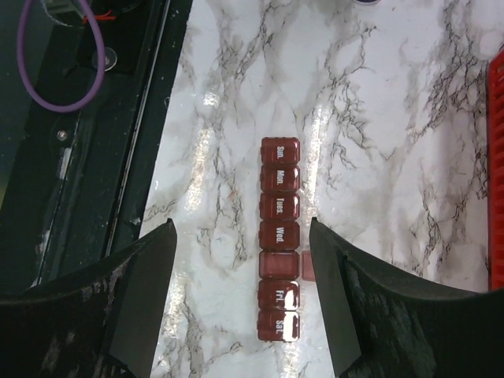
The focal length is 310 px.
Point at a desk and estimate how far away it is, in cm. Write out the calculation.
Location: (236, 118)
Endpoints: (150, 188), (485, 188)
Size in the image = 485 - 150 = 335 px
Actual size: about 35.9 cm
Distance from the camera = focal length * actual size / size in the image = 310 * 35.9 / 335 = 33.2 cm
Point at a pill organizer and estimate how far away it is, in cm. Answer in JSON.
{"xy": [279, 236], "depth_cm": 30.2}
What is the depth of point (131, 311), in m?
0.096
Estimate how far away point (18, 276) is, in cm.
32.7
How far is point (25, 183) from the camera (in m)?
0.343
